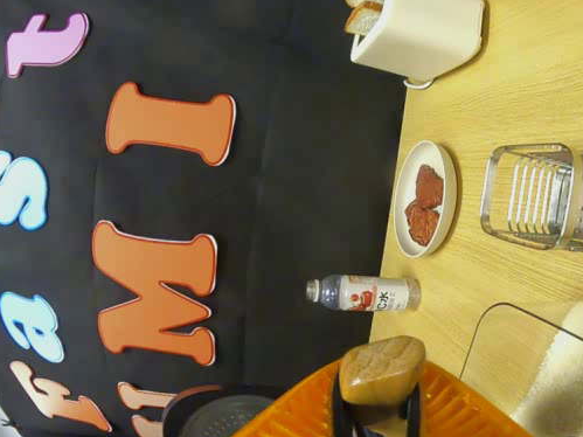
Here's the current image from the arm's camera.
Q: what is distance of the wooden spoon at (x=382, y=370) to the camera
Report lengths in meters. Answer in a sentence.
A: The wooden spoon at (x=382, y=370) lies at roughly 0.109 meters from the camera.
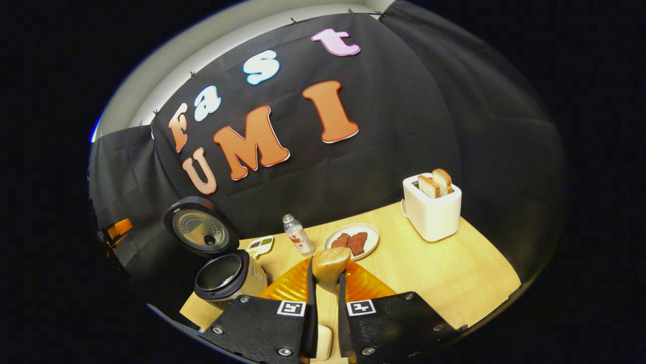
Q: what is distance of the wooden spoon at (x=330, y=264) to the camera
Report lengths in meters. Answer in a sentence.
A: The wooden spoon at (x=330, y=264) lies at roughly 0.105 meters from the camera.
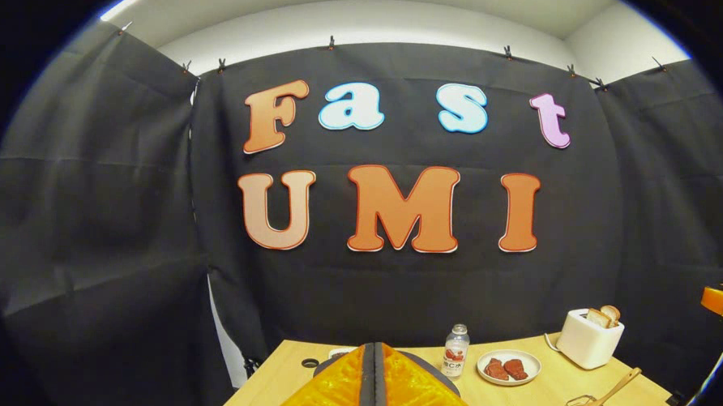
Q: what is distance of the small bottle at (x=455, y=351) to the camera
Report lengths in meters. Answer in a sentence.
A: The small bottle at (x=455, y=351) lies at roughly 0.529 meters from the camera.
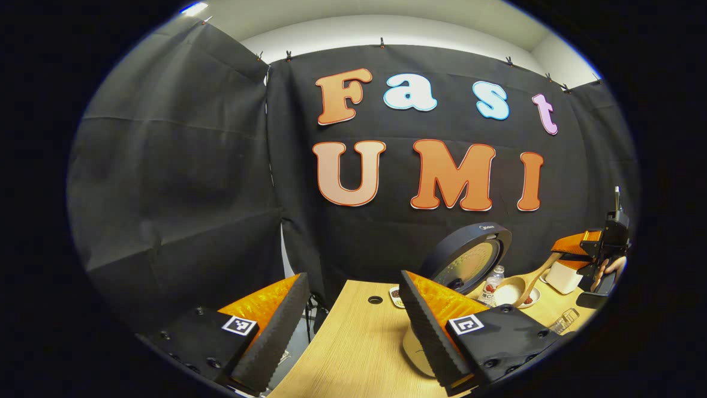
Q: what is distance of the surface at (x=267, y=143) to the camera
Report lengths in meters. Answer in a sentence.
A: The surface at (x=267, y=143) lies at roughly 0.895 meters from the camera.
